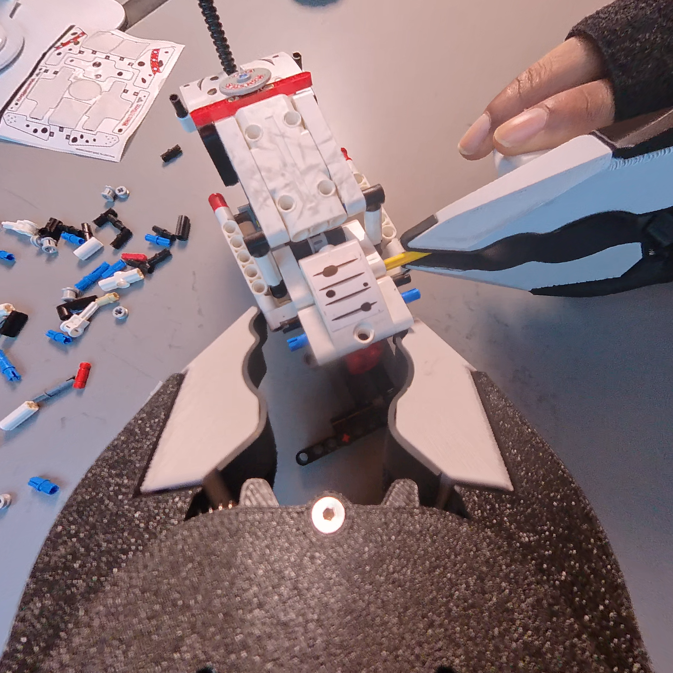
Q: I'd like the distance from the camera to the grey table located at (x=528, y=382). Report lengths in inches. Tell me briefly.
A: Close to 6.5 inches.
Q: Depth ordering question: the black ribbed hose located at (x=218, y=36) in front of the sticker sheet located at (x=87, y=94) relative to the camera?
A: yes
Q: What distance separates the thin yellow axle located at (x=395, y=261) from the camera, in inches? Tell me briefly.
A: Maybe 4.6 inches.
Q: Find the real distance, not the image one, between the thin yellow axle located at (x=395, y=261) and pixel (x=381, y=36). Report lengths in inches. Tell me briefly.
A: 10.7 inches
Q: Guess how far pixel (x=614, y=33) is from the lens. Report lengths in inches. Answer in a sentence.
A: Its depth is about 3.5 inches.
